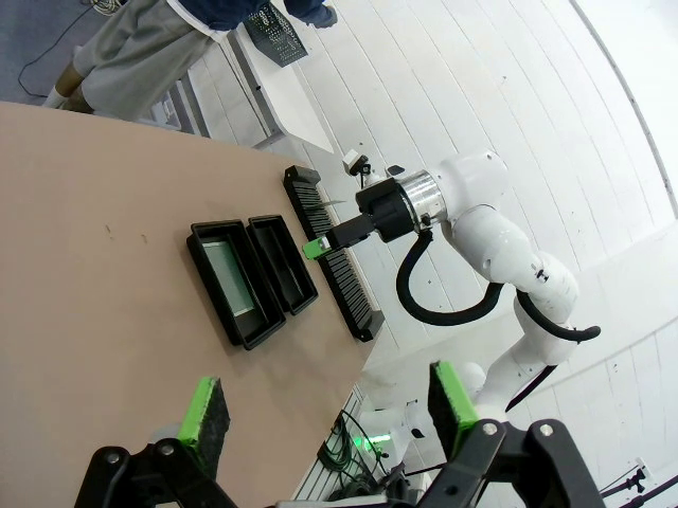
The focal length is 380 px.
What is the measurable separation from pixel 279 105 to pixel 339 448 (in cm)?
107.9

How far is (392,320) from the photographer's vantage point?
2.15 m

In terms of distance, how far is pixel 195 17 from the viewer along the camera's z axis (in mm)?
925

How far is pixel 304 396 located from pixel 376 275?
155.8cm

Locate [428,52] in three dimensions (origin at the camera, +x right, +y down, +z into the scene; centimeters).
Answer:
(51.6, -117.4, 192.5)

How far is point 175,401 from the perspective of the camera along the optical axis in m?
0.38

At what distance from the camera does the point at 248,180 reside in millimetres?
776

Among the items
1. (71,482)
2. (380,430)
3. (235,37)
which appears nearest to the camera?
(71,482)

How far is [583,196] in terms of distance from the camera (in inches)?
69.48

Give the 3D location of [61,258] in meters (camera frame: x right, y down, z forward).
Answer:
(-0.275, 0.000, 0.315)

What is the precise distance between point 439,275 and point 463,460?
204.9cm

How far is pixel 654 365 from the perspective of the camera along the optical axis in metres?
1.70

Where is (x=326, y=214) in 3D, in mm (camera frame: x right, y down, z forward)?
(-31, -128, 1098)

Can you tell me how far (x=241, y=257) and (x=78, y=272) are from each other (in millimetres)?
308

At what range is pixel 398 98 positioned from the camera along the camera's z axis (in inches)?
78.99

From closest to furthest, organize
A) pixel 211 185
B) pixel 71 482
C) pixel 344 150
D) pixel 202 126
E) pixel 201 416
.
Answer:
pixel 201 416, pixel 71 482, pixel 211 185, pixel 344 150, pixel 202 126

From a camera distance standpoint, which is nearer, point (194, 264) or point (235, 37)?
point (194, 264)

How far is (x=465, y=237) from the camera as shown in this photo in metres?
0.53

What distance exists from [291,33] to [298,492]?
1.59 meters

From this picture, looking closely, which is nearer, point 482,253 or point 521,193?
point 482,253

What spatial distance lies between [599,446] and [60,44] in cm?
395.2

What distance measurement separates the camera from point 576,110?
1717 millimetres

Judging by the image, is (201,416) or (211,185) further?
(211,185)
